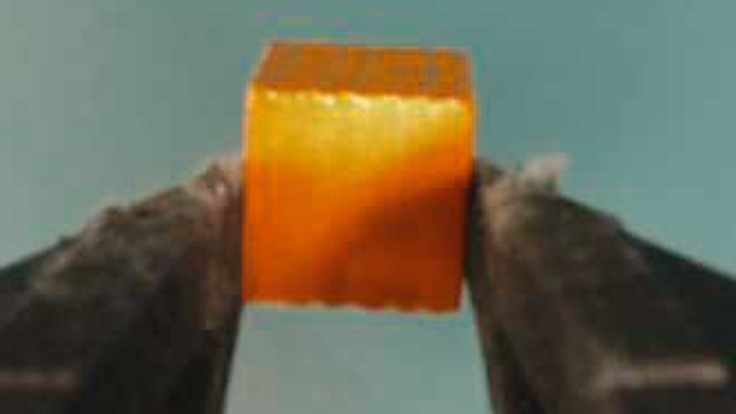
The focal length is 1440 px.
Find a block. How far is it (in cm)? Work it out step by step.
Position in the image: (358, 176)
Endpoints: (350, 307), (363, 48)
Size in the image = √((363 − 350)² + (307 − 48)²) = 259 px
Real size ≈ 2.8 cm
Distance from the camera = focal length × real size ÷ size in the image = 1440 × 2.8 ÷ 259 = 15.6 cm
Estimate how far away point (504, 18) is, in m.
0.31
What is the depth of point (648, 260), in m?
0.12
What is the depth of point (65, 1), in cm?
33.1
